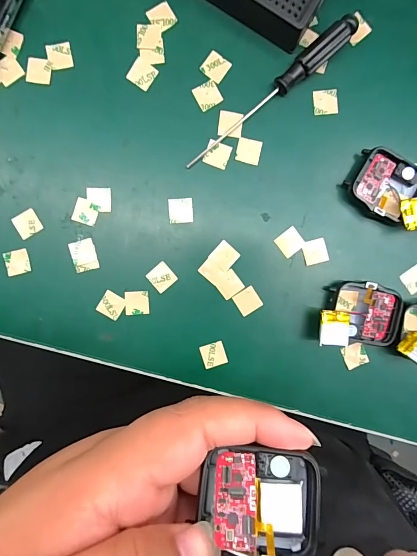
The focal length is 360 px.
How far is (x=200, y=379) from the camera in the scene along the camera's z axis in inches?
9.41

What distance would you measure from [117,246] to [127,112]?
0.09 m

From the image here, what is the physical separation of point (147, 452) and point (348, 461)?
219 millimetres

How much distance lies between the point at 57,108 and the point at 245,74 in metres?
0.12

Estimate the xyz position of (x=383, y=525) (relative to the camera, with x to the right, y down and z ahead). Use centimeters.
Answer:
(11.0, 15.6, 22.5)

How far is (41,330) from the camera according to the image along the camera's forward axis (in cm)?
23.4

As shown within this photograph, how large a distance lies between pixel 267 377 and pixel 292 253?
0.276ft

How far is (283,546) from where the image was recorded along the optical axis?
128mm

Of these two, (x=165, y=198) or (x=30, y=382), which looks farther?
(x=30, y=382)

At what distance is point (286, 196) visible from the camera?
234 mm

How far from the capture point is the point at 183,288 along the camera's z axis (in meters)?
0.23

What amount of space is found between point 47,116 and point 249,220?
14.6cm

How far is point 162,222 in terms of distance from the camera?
0.23 m

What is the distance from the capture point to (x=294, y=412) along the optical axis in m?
0.24

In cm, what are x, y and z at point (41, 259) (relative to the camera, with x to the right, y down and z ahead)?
(-10.8, -1.2, 23.2)

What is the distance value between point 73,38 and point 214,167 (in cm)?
12.0

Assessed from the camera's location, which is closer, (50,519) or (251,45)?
(50,519)

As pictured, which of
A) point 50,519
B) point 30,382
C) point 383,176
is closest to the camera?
point 50,519

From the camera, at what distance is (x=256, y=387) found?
239 millimetres

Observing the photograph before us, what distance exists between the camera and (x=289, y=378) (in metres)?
0.24

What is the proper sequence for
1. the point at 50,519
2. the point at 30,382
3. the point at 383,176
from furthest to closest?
the point at 30,382
the point at 383,176
the point at 50,519

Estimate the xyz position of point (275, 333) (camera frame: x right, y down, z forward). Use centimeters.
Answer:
(4.4, 3.7, 23.8)

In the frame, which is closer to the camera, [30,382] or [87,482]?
[87,482]
